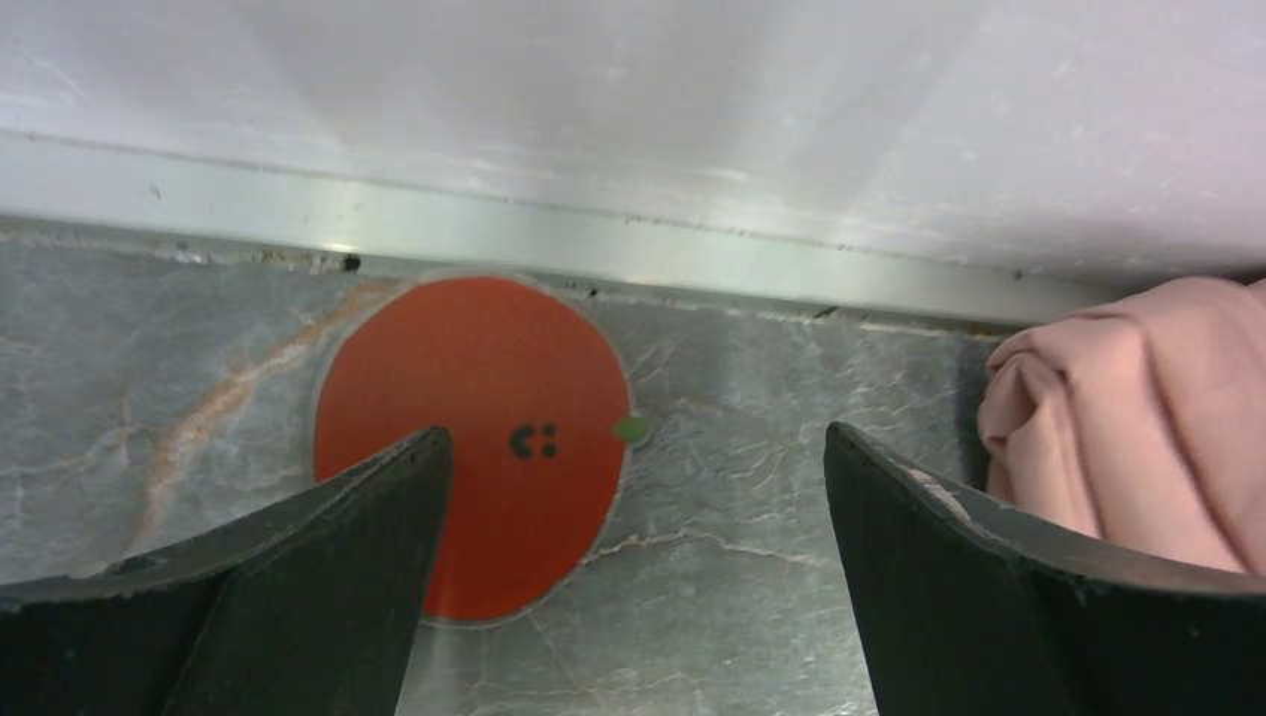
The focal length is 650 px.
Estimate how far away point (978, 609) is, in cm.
8.1
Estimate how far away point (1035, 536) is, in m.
0.08
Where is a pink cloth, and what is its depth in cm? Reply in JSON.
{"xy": [1123, 410], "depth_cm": 16.5}
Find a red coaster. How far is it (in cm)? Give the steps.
Position in the image: (476, 358)
Edge pixels: (381, 311), (581, 556)
Apparent size = sqrt((581 - 381)**2 + (556 - 311)**2) = 316 px
Physical size ~ 8.0 cm
Depth = focal length * physical size / apparent size = 650 * 8.0 / 316 = 16.5 cm
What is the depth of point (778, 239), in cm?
22.1
